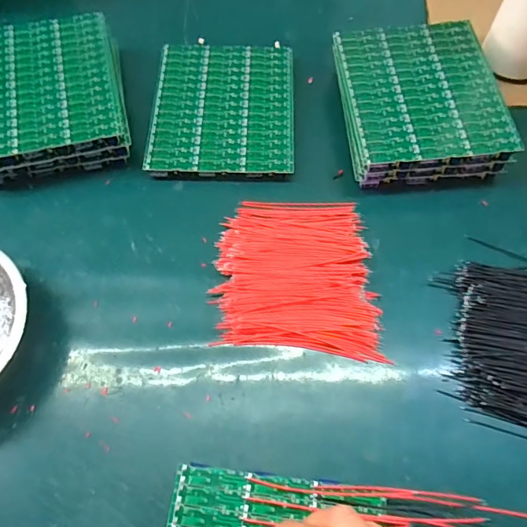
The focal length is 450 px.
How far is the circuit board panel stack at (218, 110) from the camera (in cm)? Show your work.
Edges: (152, 112), (293, 112)
Physical size ~ 13.0 cm
Apparent size = 293 - 152 = 141 px
Depth = focal length * physical size / apparent size = 450 * 13.0 / 141 = 41.5 cm
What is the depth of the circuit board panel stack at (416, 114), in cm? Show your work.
Edges: (342, 111), (510, 111)
Physical size ~ 14.7 cm
Apparent size = 510 - 342 = 168 px
Depth = focal length * physical size / apparent size = 450 * 14.7 / 168 = 39.4 cm
